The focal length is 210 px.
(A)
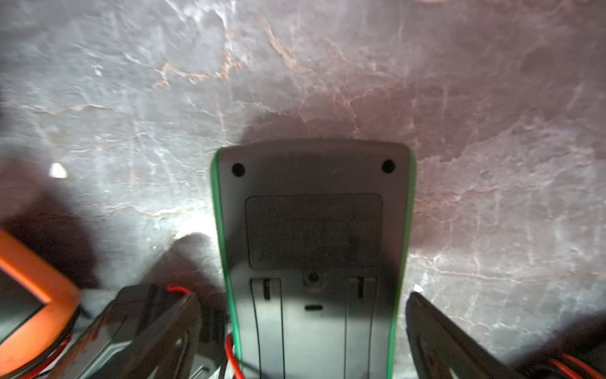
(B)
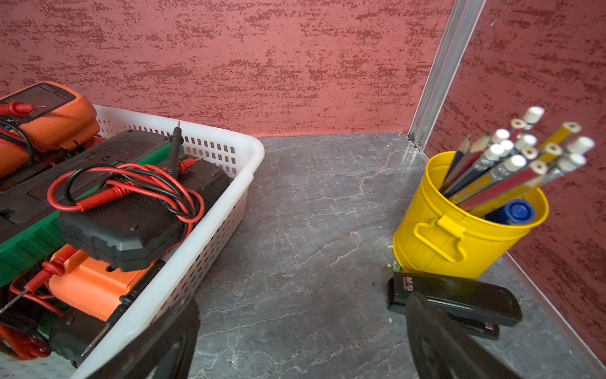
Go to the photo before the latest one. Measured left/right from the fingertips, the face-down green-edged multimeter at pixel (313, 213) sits 0.2 in to the right.
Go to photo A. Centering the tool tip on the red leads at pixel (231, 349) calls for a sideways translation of 1.4 in to the left.
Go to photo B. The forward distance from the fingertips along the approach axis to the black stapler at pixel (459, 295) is 2.7 in.
